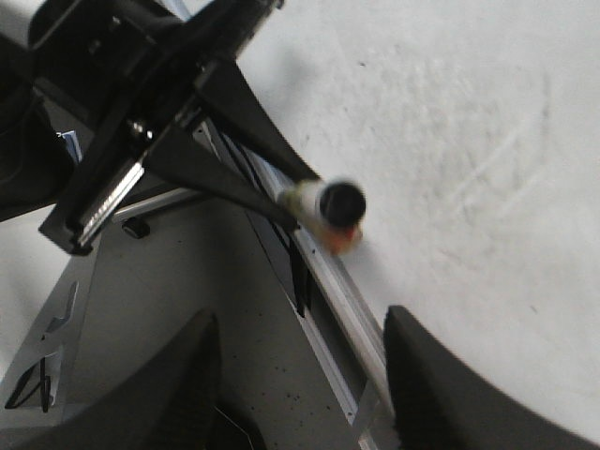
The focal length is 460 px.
does the surface at column 142, row 302 exceed 260 cm in distance from the camera
Format: JSON

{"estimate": false}

Depth estimate for the surface at column 322, row 262, please. (Unit: centimetres) Format: JSON

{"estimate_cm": 26.7}

Can you tell me whether the surface at column 397, row 267 or the surface at column 258, row 406 is closer to the camera? Format: JSON

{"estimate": "surface at column 397, row 267"}

how far away is the surface at column 377, row 330 from the camera in this shot
(Unit: centimetres) Format: JSON

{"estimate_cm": 23.9}

depth of the surface at column 365, row 229
(Unit: centimetres) Format: JSON

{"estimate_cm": 25.2}

